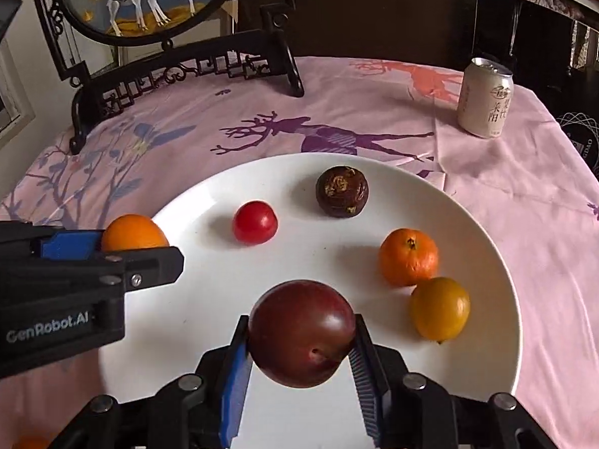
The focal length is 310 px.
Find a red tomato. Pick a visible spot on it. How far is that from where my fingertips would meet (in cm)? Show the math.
Where the fingertips would meet: at (305, 331), depth ~ 12.9 cm
Red tomato: at (255, 220), depth ~ 20.9 cm
Forward = object depth - fingertip depth = 20.9 - 12.9 = 8.0 cm
Right of the fingertips ~ -3.3 cm
Down from the fingertips ~ -5.4 cm
Distance = sqrt(forward**2 + right**2 + down**2) = sqrt(8.0**2 + (-3.3)**2 + (-5.4)**2) = 10.2 cm
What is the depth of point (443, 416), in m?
0.06
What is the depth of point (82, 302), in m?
0.07
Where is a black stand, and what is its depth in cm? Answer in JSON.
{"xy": [255, 52], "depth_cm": 41.1}
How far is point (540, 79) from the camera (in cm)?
155.9
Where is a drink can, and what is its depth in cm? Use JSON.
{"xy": [488, 86], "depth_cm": 26.8}
